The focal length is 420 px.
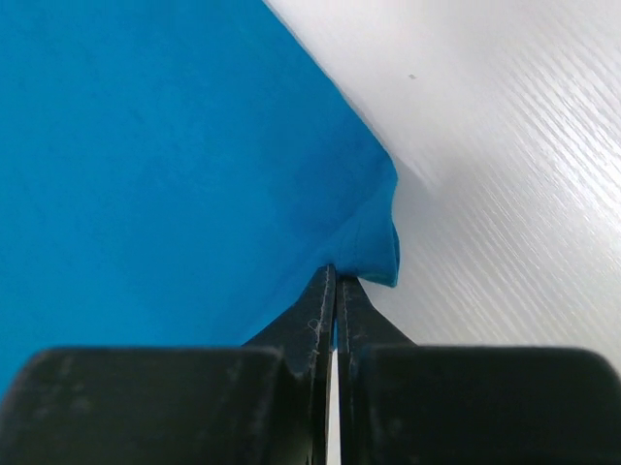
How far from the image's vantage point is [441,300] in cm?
18.0

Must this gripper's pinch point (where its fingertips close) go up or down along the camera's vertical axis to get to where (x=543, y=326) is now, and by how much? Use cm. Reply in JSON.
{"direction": "down", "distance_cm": 2.2}

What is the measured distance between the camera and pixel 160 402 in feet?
0.107

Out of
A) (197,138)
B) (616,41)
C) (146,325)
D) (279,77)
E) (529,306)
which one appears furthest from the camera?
(146,325)

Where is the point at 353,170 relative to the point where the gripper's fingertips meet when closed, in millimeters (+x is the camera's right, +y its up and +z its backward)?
(10, 45, -36)

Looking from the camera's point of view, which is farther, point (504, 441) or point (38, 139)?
point (38, 139)

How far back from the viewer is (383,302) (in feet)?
0.625

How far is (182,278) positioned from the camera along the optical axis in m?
0.232

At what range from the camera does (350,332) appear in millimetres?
89

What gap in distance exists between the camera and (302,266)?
203 millimetres

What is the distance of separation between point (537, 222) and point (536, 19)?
0.249ft

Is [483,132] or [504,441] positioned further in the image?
[483,132]

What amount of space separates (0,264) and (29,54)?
136 mm

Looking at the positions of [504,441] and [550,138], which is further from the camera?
[550,138]

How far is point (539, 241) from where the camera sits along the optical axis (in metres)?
0.160

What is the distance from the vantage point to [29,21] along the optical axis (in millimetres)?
243

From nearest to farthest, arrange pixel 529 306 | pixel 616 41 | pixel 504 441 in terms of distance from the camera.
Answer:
pixel 504 441, pixel 616 41, pixel 529 306

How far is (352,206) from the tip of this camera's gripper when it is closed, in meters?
0.050

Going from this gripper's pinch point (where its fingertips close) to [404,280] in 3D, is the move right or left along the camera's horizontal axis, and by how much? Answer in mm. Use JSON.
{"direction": "right", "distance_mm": 33}

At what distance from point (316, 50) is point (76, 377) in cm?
17.5

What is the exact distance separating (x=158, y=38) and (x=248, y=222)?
0.332ft

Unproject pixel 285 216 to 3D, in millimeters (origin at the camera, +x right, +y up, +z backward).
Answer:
(-11, 8, -202)

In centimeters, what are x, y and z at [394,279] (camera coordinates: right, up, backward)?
(3.7, -2.1, -18.4)

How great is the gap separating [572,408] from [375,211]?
0.154 metres

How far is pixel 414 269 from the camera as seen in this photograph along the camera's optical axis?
18.2 cm

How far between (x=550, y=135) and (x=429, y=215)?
56 mm

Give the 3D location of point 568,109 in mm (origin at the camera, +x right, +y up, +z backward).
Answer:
(96, 46, -149)
